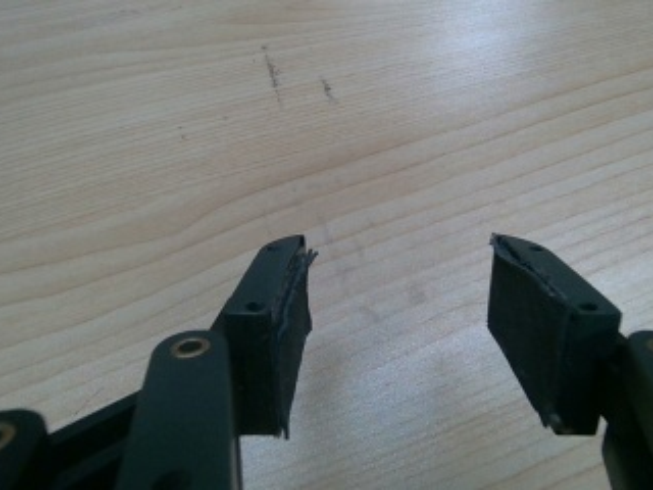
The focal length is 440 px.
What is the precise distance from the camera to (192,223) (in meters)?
0.162

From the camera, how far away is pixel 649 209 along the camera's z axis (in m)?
0.150

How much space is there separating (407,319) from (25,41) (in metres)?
0.225

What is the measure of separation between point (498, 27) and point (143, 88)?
16.5cm

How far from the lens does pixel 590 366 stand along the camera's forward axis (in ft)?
0.227

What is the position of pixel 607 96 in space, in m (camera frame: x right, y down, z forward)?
(0.118, -0.062, 0.177)

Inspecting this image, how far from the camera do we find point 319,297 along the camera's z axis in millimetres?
144

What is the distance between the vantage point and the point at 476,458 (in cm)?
11.7

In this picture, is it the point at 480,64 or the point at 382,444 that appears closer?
the point at 382,444

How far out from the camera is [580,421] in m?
0.073

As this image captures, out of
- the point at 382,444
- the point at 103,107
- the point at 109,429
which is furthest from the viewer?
the point at 103,107

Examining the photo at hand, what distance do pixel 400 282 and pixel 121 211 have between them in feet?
0.346

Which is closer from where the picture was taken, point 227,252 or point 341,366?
point 341,366

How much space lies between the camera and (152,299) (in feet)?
0.486

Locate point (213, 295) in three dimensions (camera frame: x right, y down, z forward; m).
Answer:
(-0.037, 0.016, 0.147)

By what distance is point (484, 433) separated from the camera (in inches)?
4.71

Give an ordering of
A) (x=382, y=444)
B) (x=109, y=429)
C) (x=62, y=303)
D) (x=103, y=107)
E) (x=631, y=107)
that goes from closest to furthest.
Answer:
(x=109, y=429), (x=382, y=444), (x=62, y=303), (x=631, y=107), (x=103, y=107)

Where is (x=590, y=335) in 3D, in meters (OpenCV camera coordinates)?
(0.042, 0.014, 0.068)

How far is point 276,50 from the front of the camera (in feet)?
0.672

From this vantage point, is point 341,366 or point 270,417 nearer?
point 270,417

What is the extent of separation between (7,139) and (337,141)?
13.7 cm

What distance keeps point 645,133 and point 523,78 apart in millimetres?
53

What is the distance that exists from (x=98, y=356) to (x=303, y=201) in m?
0.083
